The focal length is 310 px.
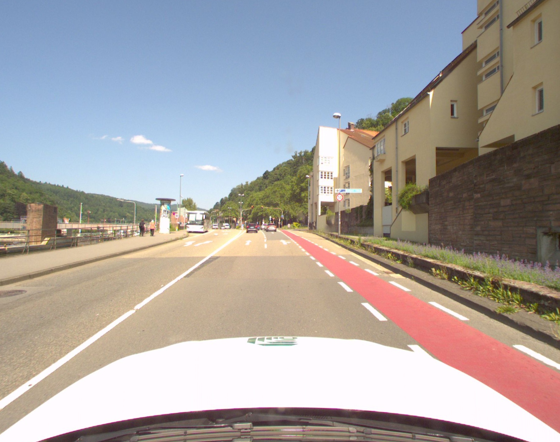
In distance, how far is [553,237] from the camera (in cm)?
900

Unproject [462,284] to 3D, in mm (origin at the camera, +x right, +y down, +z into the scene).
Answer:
(3627, 1251, 6331)

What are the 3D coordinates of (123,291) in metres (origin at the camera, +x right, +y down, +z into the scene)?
(-3.60, 1.60, 6.94)

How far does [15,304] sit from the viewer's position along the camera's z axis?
19.1ft

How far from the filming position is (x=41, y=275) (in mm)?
9195

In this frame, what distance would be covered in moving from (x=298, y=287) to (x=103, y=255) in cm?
1067

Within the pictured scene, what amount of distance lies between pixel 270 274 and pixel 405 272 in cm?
373

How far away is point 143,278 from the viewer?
863cm

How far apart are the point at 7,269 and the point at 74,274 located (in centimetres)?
193

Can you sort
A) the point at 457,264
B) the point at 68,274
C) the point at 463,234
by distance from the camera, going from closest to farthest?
the point at 457,264 → the point at 68,274 → the point at 463,234

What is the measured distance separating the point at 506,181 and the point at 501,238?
1.92m

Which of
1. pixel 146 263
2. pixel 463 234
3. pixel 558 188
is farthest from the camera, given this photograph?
pixel 463 234

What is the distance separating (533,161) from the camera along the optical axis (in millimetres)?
9432

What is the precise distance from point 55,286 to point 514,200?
45.0 feet

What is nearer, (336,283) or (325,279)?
(336,283)

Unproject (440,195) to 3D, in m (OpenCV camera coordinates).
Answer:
(7.97, -1.27, 15.73)

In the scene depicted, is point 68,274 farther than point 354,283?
Yes

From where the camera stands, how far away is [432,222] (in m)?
16.8

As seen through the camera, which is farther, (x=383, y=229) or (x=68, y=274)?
(x=383, y=229)

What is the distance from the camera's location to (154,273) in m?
9.42

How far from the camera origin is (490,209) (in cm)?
1130

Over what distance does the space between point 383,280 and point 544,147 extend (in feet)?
20.1

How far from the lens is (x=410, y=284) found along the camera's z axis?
7.37 m
